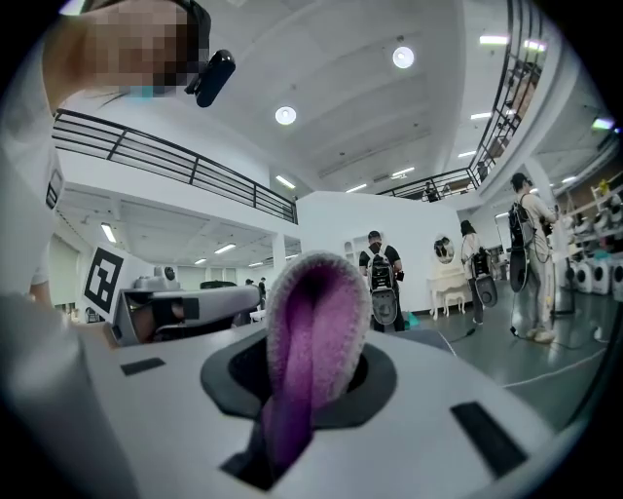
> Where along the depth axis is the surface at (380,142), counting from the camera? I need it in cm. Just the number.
472.8
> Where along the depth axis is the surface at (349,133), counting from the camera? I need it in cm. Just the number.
446.0
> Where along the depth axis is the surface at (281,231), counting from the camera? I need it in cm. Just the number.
357.9
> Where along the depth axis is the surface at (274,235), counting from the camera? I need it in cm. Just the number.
352.2
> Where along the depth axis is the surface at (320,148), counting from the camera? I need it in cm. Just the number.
515.1
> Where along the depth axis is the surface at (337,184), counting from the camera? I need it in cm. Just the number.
729.2
